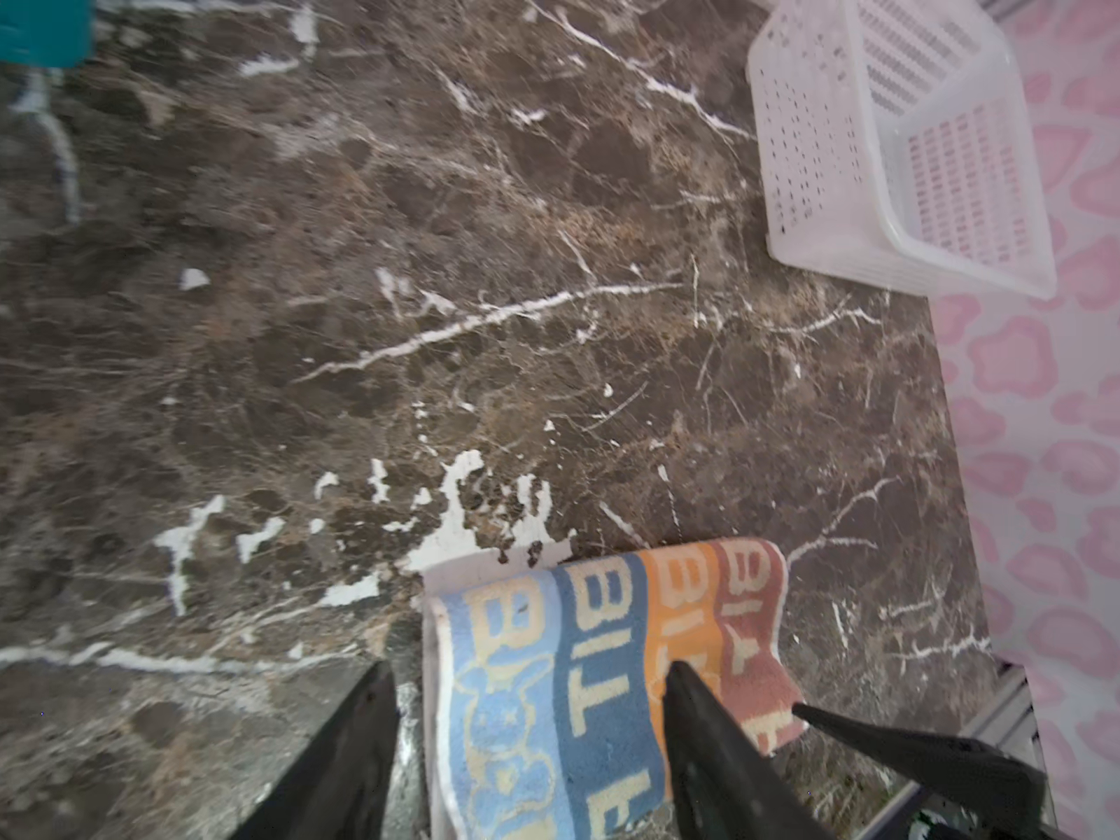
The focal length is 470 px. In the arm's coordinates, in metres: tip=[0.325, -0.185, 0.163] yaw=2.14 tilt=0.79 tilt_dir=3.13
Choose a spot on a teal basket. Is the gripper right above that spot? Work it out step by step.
Teal basket: pixel (38, 33)
Going straight down, the gripper lands at: (363, 585)
Error right in the image ≈ -0.130 m
Error up in the image ≈ 0.194 m
Image right, in the arm's axes = (cos(yaw), sin(yaw)) = (cos(2.14), sin(2.14)) = (-0.539, 0.842)
Image up, in the arm's axes = (-sin(yaw), cos(yaw)) = (-0.842, -0.539)
Move = error right × image right + error up × image up = -0.130 × (-0.539, 0.842) + 0.194 × (-0.842, -0.539) = (-0.093, -0.214) m
Target = tip + move = (0.325, -0.185) + (-0.093, -0.214) = (0.232, -0.399) m
Distance to move = √((-0.093)² + (-0.214)²) = 0.233 m
Lined up (within 0.02 m)? 0.233 ≥ 0.02, so no
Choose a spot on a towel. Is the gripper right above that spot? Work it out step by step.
Towel: pixel (561, 645)
Going straight down, the gripper lands at: (363, 585)
Error right in the image ≈ 0.099 m
Error up in the image ≈ -0.034 m
Image right, in the arm's axes = (cos(yaw), sin(yaw)) = (cos(2.14), sin(2.14)) = (-0.539, 0.842)
Image up, in the arm's axes = (-sin(yaw), cos(yaw)) = (-0.842, -0.539)
Move = error right × image right + error up × image up = 0.099 × (-0.539, 0.842) + (-0.034) × (-0.842, -0.539) = (-0.025, 0.102) m
Target = tip + move = (0.325, -0.185) + (-0.025, 0.102) = (0.300, -0.083) m
Distance to move = √((-0.025)² + 0.102²) = 0.105 m
Lined up (within 0.02 m)? 0.105 ≥ 0.02, so no
